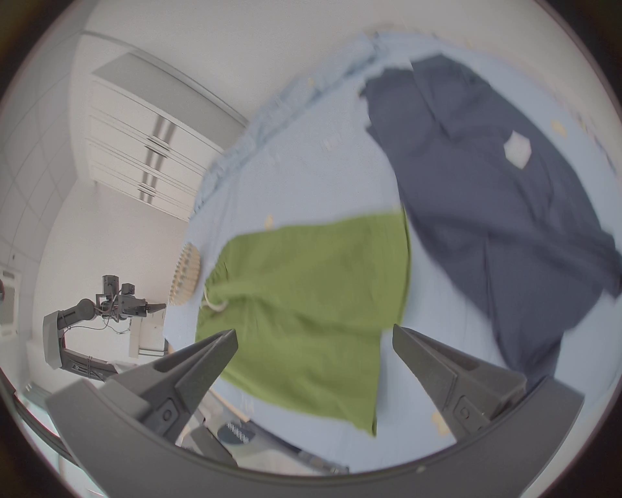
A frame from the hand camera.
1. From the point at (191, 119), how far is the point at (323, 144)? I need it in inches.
Around 56.3 in.
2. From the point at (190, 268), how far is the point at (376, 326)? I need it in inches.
Around 25.1 in.
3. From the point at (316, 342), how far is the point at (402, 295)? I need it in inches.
Around 5.0 in.
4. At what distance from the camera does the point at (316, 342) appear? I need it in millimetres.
It's about 206 mm away.
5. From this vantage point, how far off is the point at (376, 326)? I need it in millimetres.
That's 159 mm.
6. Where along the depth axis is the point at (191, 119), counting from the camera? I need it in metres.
That's 0.972 m.
